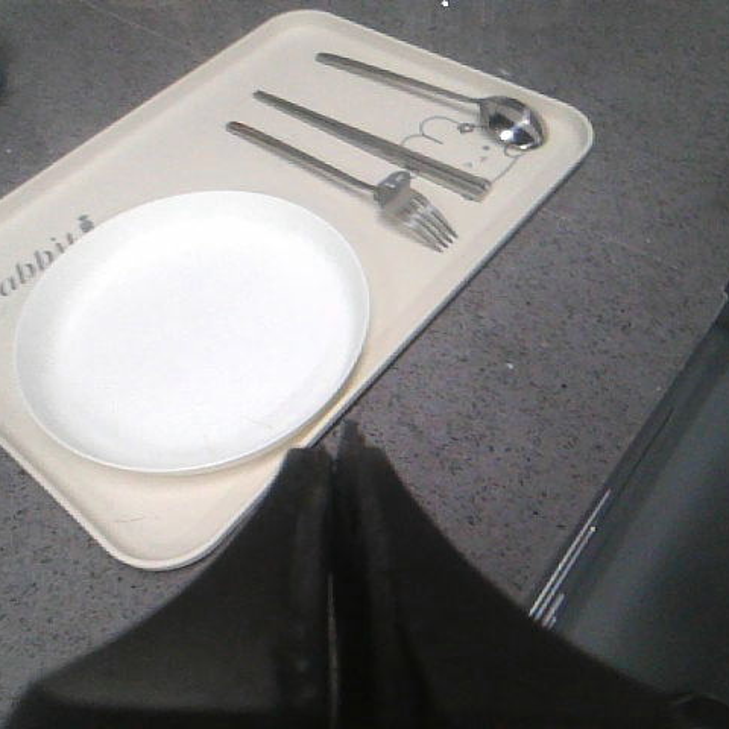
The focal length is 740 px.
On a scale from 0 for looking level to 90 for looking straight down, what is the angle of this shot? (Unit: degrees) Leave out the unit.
54
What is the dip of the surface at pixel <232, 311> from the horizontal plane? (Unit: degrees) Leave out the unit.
1
